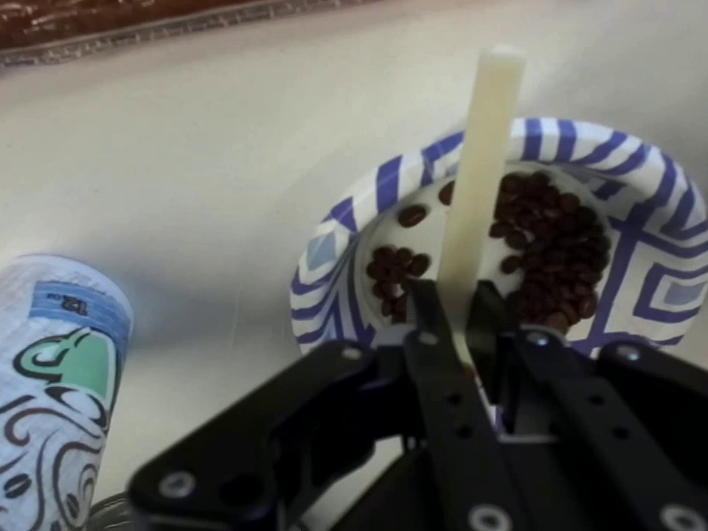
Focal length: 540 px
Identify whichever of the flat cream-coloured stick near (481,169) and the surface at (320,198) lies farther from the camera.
the surface at (320,198)

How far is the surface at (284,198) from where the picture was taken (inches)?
8.1 in

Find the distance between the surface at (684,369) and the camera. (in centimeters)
11.5 cm

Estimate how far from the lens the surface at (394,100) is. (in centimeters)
18.3 cm

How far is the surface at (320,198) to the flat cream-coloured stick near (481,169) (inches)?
3.2 in

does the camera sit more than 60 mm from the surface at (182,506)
yes

